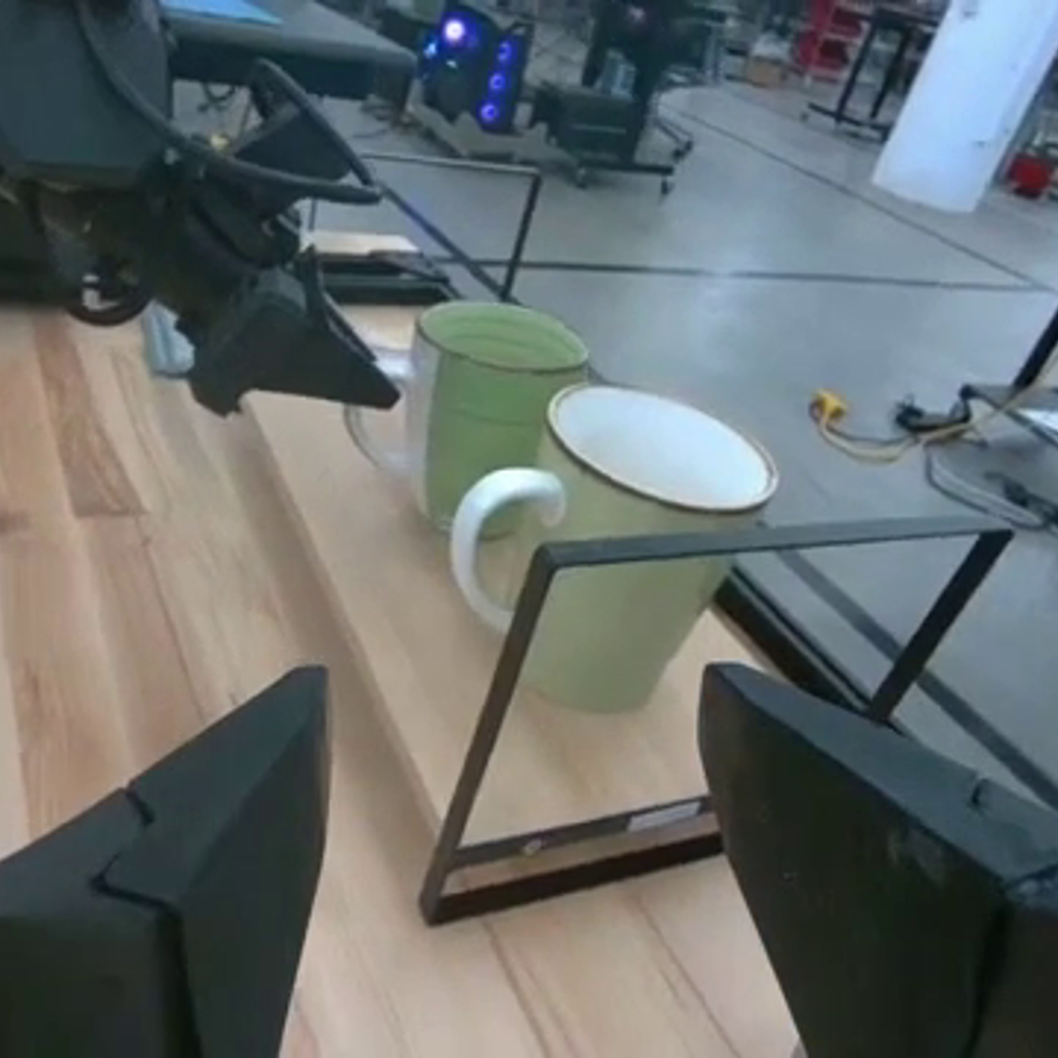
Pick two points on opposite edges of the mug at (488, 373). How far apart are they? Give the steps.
Actual size ≈ 11.8 cm
Edge pixels: (391, 471), (547, 315)
Size in pixels = √((547 − 391)² + (471 − 315)²) = 221 px
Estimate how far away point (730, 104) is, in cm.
641.4
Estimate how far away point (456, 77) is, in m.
4.681
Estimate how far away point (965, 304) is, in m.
4.470
